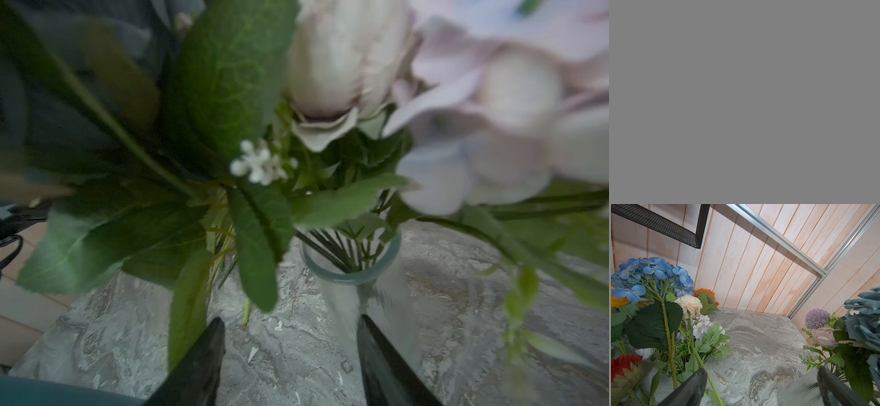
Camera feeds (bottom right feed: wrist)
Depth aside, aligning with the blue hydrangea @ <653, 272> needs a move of 25.7 centimetres left and 3.8 centimetres up.
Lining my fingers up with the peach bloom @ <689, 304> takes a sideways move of 20.7 centimetres left.
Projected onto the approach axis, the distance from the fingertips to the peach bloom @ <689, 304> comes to 24.4 centimetres.
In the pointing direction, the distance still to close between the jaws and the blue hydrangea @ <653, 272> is 22.4 centimetres.
